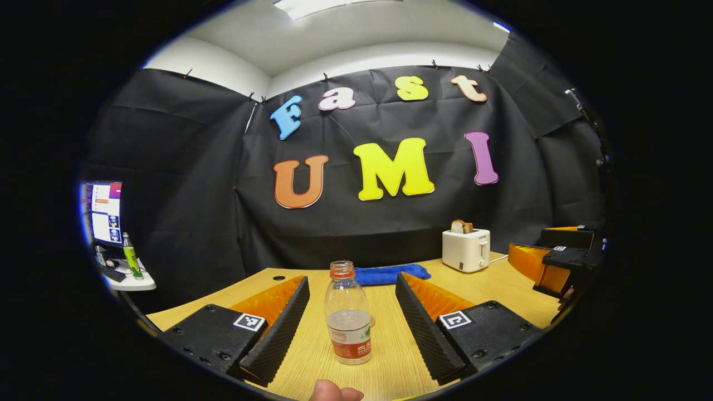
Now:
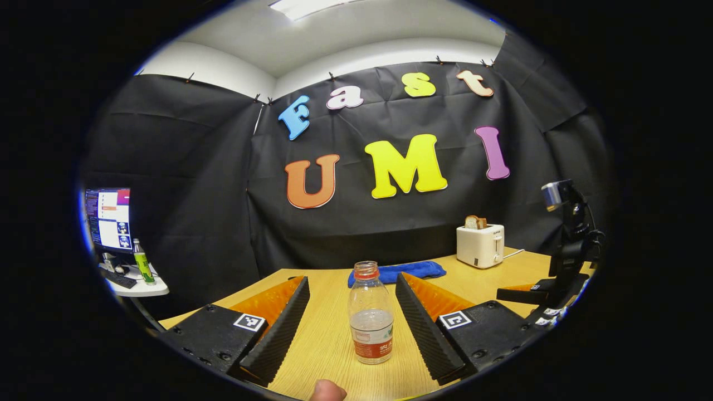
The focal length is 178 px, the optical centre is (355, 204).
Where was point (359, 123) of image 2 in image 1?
[349, 125]
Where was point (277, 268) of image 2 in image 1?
[262, 267]
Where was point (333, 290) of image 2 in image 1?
[317, 290]
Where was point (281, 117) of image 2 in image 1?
[272, 116]
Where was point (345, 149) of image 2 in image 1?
[334, 150]
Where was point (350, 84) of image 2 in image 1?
[343, 86]
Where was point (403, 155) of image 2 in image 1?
[391, 158]
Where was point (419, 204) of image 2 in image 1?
[406, 207]
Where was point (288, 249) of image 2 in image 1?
[274, 249]
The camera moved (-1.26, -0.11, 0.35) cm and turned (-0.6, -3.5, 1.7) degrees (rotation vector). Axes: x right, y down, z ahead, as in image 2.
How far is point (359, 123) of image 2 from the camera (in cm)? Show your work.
In image 1: (349, 125)
Lens distortion: too large to triangulate
Estimated depth ≈ 81.4 cm
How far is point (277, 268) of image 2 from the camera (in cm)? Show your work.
In image 1: (262, 267)
Lens distortion: too large to triangulate
Estimated depth ≈ 82.4 cm
